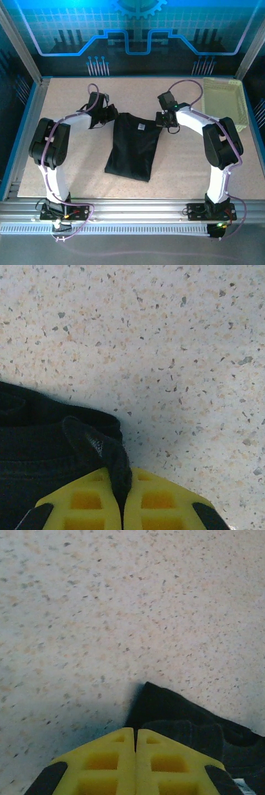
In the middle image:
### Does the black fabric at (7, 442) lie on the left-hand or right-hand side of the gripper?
left

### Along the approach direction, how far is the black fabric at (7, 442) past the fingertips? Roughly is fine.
0.03 metres

